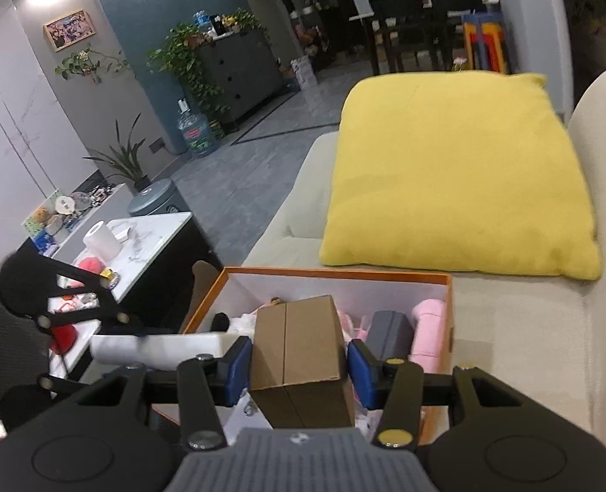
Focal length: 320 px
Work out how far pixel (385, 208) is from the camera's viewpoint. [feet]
1.5 feet
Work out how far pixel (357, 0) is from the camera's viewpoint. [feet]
11.0 feet
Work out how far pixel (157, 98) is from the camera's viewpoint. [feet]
8.2 feet
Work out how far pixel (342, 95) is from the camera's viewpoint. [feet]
9.4 feet
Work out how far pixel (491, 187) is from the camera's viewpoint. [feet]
1.2 feet
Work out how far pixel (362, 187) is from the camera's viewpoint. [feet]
1.6 feet
